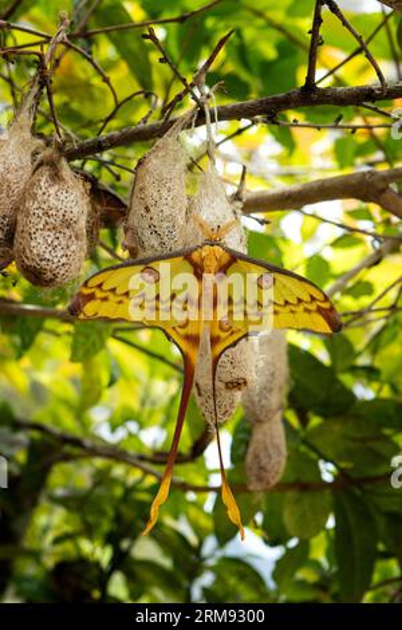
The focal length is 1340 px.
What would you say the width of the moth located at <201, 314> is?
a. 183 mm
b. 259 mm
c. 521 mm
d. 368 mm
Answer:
a
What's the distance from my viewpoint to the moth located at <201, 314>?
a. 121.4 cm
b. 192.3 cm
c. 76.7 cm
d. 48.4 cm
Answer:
c
